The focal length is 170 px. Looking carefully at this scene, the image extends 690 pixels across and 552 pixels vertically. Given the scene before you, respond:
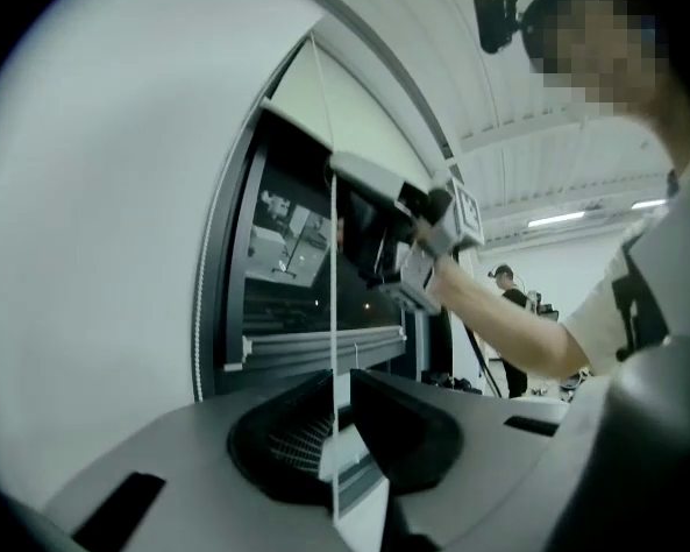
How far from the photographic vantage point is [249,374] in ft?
0.90

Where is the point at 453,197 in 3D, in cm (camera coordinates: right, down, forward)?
(10.8, -7.9, 15.1)

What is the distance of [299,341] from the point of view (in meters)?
0.37

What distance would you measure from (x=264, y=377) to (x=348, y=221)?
319 mm

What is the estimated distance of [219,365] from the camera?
24.2 cm

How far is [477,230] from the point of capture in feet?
0.57

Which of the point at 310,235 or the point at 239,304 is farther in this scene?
the point at 310,235

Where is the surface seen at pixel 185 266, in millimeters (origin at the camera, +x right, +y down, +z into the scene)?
(-254, -18, 221)

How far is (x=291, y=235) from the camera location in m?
0.41

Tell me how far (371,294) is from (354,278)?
0.315 feet

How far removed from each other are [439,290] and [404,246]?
2.92 inches

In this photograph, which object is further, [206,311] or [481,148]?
[481,148]

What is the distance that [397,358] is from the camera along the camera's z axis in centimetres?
67.9

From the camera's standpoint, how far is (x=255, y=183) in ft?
1.12

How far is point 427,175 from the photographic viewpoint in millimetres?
1314

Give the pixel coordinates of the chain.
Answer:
[333,264]

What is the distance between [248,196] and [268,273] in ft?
0.56

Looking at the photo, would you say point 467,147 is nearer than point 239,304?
No
